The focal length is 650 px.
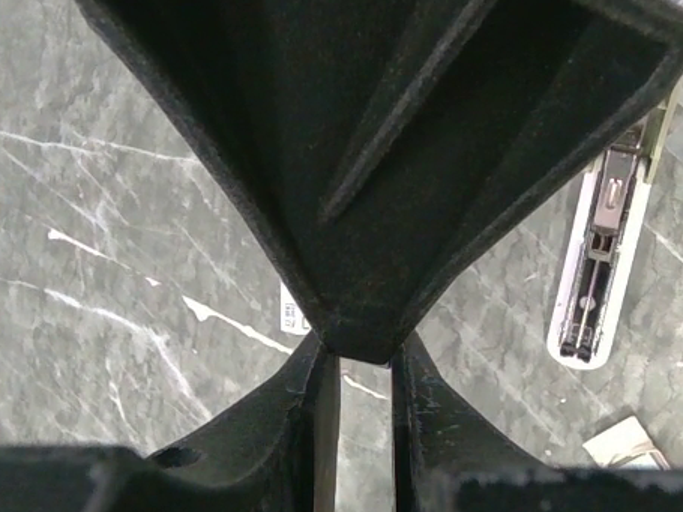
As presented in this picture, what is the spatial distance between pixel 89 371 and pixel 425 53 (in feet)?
1.385

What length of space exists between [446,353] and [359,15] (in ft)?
0.919

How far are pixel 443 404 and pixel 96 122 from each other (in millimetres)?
381

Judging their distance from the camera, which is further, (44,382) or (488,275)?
(44,382)

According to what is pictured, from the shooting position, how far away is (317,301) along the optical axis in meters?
0.106

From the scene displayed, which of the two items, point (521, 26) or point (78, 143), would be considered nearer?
point (521, 26)

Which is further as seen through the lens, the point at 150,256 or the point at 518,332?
the point at 150,256

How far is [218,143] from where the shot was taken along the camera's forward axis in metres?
0.083

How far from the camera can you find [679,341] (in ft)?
0.955

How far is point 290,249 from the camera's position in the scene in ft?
0.325

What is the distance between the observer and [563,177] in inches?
3.27

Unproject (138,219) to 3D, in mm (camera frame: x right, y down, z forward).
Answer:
(-125, -22, 414)

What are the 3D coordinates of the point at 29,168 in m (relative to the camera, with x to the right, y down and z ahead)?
(-0.206, -0.058, 0.448)

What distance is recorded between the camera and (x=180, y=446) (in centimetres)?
8.1

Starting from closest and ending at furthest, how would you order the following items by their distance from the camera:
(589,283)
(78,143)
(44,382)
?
(589,283) < (78,143) < (44,382)

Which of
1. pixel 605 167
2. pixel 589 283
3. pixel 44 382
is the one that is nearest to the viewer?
pixel 605 167

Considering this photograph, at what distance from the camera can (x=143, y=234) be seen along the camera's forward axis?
0.415 m

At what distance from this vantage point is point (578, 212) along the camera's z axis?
0.970ft

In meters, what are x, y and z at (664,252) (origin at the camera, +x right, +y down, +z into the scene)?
(0.151, -0.001, 0.290)

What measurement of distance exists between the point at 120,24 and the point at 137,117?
35.8cm

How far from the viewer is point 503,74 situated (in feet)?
0.267

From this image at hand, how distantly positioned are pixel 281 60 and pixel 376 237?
0.031m
